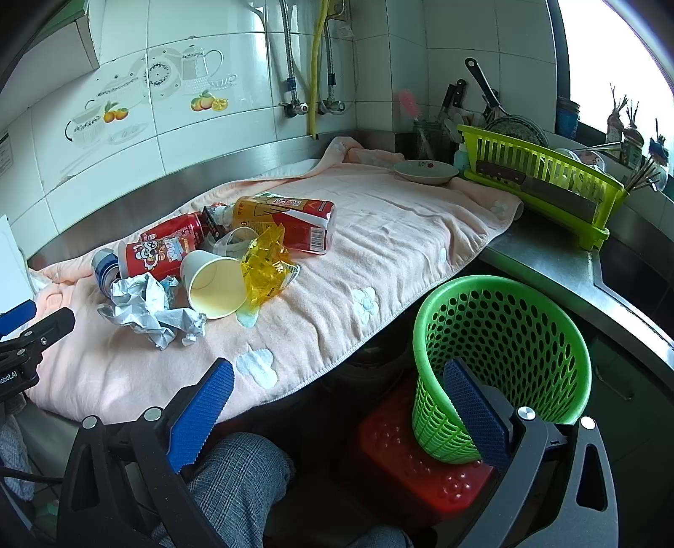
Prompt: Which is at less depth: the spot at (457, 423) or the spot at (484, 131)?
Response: The spot at (457, 423)

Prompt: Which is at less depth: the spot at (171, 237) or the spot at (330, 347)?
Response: The spot at (330, 347)

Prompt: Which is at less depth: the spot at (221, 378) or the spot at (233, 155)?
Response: The spot at (221, 378)

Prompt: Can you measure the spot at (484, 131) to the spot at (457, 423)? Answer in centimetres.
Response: Approximately 56.1 cm

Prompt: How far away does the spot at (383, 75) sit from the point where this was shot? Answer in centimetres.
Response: Approximately 59.7 cm

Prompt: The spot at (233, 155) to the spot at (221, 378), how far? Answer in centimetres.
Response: Approximately 63.2 cm

